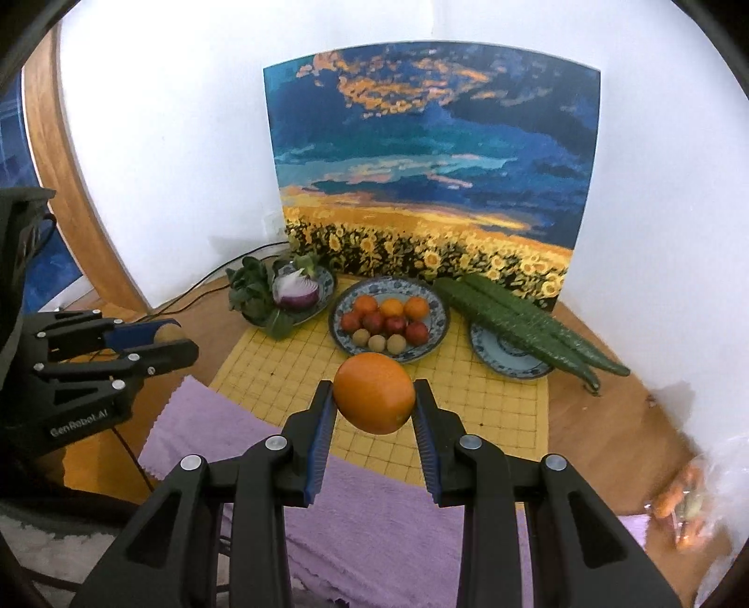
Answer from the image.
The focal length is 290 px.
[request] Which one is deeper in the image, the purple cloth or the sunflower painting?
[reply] The sunflower painting.
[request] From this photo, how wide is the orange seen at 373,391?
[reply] 1.3 inches.
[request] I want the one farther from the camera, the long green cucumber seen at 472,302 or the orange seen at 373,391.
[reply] The long green cucumber.
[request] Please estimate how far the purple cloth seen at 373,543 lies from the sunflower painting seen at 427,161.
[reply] 18.0 inches.
